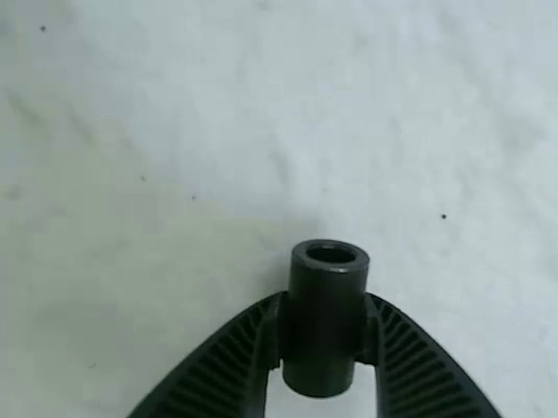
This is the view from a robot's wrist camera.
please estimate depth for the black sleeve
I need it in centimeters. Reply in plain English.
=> Roughly 11 centimetres.
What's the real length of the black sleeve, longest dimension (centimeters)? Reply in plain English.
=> It's 4 centimetres long.
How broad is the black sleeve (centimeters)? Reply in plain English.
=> My estimate is 2 centimetres.
